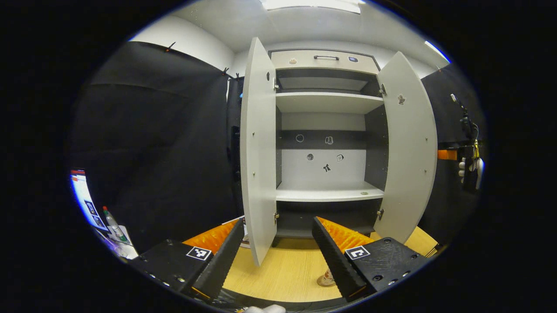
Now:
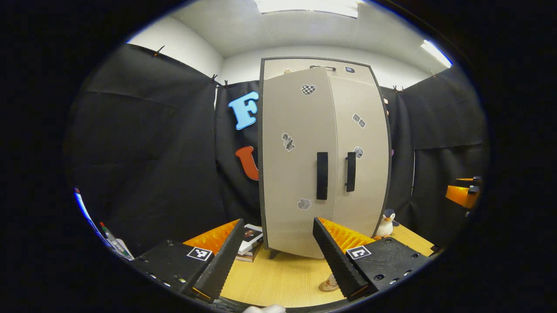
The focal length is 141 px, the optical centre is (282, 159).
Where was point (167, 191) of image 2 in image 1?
[177, 175]
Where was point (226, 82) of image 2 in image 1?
[237, 75]
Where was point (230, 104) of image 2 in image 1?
[242, 95]
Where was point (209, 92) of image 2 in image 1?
[221, 84]
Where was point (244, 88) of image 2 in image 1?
hidden
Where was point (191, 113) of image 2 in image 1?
[204, 103]
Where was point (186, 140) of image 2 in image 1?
[198, 128]
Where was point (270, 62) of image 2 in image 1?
[277, 54]
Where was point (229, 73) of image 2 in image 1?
[240, 67]
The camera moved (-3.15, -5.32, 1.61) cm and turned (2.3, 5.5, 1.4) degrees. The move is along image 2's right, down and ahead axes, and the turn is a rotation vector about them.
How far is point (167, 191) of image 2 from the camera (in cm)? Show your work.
Same point in image 1: (177, 175)
Lens distortion: too large to triangulate
Depth ≈ 59.0 cm
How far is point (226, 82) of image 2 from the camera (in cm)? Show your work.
Same point in image 1: (237, 75)
Lens distortion: too large to triangulate
Depth ≈ 101.4 cm
